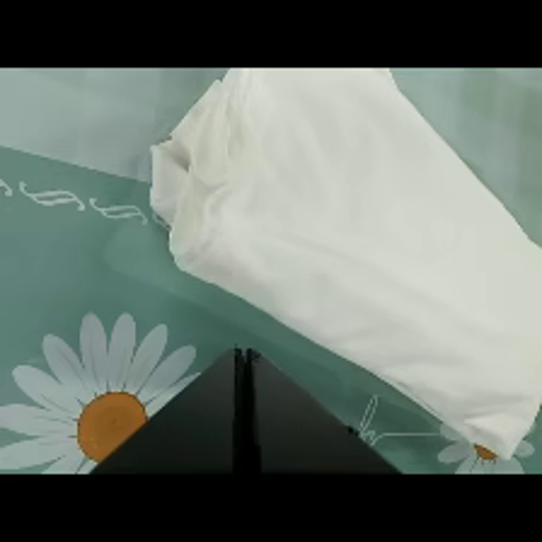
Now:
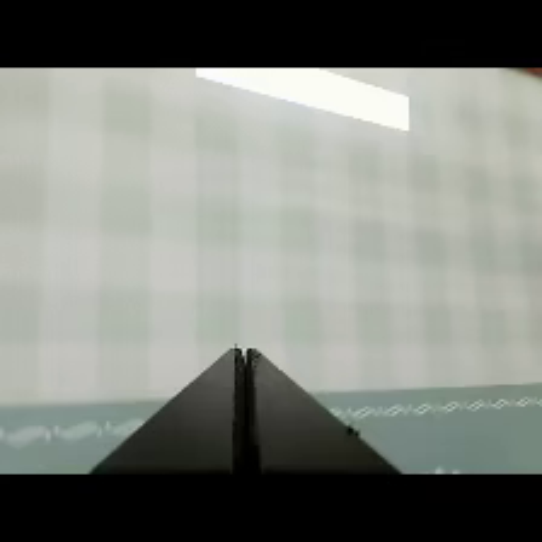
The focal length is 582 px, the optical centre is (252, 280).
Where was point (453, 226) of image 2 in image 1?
out of view
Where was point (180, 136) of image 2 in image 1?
out of view
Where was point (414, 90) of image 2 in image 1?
out of view
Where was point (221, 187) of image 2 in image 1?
out of view
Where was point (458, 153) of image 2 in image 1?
out of view
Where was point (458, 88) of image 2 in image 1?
out of view
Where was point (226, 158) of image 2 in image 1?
out of view
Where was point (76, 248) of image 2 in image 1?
out of view
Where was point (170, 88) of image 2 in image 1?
out of view
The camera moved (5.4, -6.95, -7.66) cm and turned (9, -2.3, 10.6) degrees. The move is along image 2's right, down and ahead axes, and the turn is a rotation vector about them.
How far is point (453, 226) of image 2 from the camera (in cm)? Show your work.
Match in image 1: out of view, so can't triangulate
Estimated depth ~ 57.9 cm
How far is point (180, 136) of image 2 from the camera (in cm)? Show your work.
Match in image 1: out of view, so can't triangulate
Estimated depth ~ 45.3 cm
